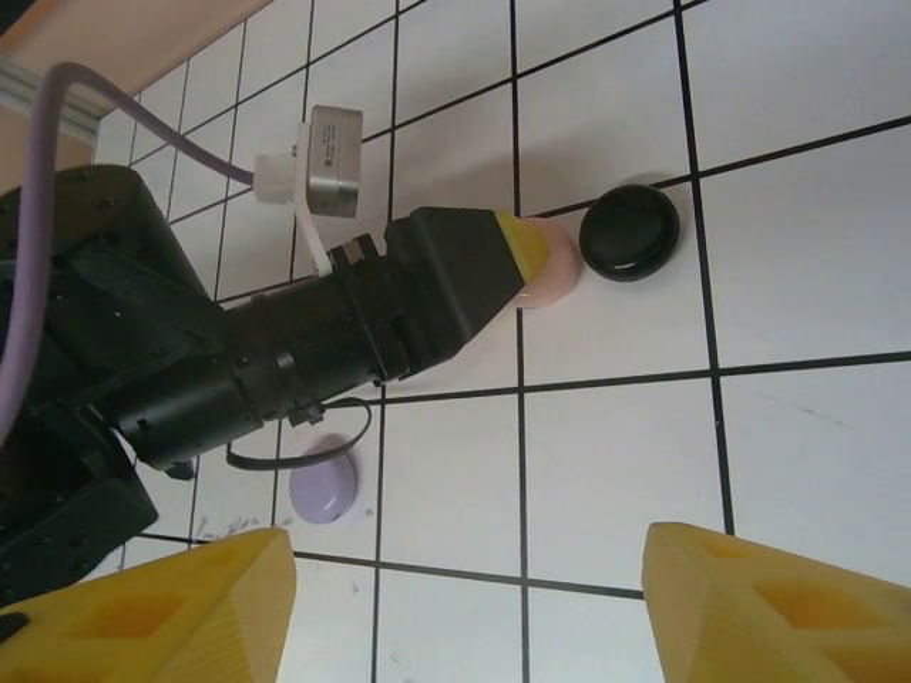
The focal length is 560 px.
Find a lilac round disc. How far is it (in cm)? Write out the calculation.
Location: (323, 487)
Opposite edges: (292, 501), (356, 483)
Apparent size = sqrt((356 - 292)^2 + (501 - 483)^2) = 66 px
True size ≈ 4.5 cm
Depth = focal length * true size / apparent size = 560 * 4.5 / 66 = 38.2 cm
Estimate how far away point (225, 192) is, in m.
0.522
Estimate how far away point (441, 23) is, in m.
0.404
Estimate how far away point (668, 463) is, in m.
0.262
